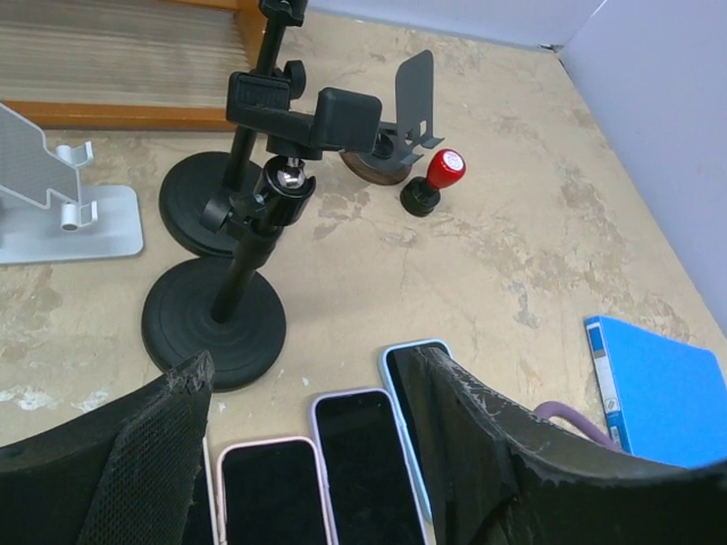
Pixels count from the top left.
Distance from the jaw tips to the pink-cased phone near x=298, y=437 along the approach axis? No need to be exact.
78 millimeters.
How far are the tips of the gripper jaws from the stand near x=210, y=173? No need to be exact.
333 millimeters.
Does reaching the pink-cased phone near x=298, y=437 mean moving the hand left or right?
Left.
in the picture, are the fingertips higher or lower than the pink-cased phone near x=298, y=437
Higher.
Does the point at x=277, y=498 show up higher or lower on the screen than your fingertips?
Lower.
